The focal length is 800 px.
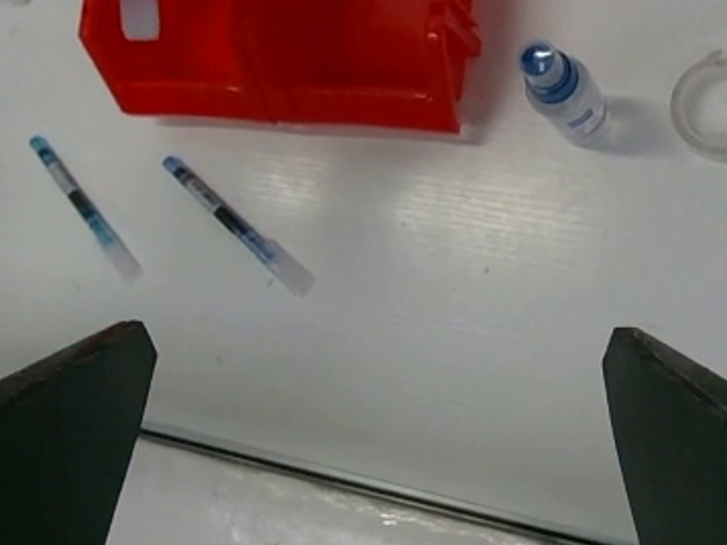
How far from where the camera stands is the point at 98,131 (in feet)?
1.947

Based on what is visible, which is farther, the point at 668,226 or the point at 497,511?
the point at 497,511

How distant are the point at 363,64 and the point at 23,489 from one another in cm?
43.0

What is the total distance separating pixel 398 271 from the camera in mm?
495

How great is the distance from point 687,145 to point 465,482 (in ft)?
0.761

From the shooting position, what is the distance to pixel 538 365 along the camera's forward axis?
0.458 meters

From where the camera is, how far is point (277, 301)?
20.82 inches

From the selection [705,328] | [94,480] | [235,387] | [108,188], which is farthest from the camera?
[108,188]

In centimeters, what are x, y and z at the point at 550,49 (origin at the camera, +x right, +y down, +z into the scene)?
(7.9, -9.4, 33.1)

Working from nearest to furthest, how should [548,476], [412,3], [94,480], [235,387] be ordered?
1. [94,480]
2. [548,476]
3. [412,3]
4. [235,387]

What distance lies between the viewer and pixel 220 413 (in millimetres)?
546

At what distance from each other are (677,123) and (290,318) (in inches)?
10.42

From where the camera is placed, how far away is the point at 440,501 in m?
0.480

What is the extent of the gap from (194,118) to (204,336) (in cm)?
15.1

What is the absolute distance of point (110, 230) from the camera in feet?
1.919

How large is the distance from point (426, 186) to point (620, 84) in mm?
128

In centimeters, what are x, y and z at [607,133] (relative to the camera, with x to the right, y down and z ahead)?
(13.9, -7.9, 44.4)

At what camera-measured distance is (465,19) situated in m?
0.433

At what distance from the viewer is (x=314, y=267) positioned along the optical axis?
519mm

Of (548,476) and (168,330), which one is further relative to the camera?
(168,330)

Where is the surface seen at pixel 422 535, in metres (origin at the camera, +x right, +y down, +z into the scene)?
(0.035, 0.157, 0.481)

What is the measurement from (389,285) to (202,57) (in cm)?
21.0
